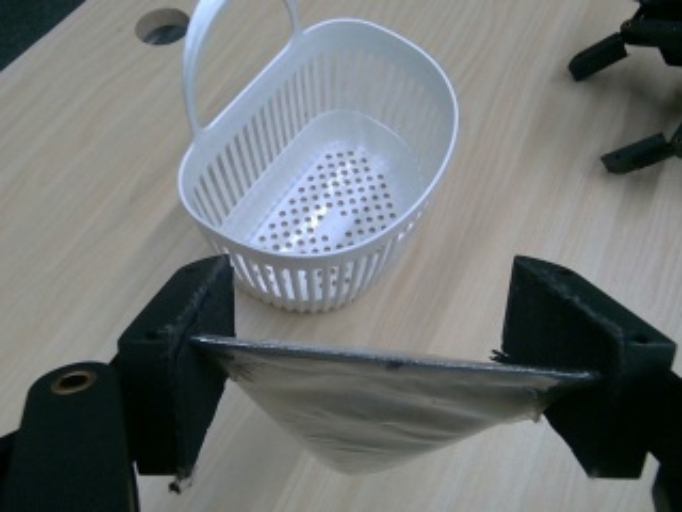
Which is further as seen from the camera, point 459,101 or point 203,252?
point 459,101

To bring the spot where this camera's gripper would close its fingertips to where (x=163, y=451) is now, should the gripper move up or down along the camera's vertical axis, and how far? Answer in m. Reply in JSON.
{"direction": "down", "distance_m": 0.023}

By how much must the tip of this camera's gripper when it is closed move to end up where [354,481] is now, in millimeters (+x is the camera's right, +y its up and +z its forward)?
(1, -119, 145)

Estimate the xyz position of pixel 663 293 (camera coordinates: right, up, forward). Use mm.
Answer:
(218, -25, 315)

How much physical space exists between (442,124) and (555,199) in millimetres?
133

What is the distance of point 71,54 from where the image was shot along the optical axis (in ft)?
1.28

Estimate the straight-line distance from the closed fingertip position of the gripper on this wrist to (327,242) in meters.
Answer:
0.20

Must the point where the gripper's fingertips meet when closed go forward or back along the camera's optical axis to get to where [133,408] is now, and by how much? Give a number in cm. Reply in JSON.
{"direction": "back", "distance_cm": 4.4}

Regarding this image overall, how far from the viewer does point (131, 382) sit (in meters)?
0.07

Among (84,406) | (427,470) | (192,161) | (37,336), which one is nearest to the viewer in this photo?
(84,406)

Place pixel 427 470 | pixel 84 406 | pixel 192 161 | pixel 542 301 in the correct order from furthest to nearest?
pixel 427 470
pixel 192 161
pixel 542 301
pixel 84 406

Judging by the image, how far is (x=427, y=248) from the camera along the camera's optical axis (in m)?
0.32

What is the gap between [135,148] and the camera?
0.35 m

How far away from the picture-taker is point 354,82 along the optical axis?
1.006ft

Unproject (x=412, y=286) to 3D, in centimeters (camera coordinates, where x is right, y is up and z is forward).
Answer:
(4.7, -2.1, 31.1)

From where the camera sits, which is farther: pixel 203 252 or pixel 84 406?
pixel 203 252

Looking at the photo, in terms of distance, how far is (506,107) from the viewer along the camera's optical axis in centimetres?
38.1

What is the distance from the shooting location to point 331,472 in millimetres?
260

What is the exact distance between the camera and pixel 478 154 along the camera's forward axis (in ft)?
1.18

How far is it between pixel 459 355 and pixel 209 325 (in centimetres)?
23.4

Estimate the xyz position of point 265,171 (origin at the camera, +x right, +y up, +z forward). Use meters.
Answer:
(-0.050, 0.056, 0.306)

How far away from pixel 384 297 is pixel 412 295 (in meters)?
0.02

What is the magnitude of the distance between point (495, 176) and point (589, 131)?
0.09m

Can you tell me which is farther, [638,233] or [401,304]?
[638,233]

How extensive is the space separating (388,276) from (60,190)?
0.25 m

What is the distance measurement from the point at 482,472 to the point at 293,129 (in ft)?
0.79

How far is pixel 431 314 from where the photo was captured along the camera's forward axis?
30.3 cm
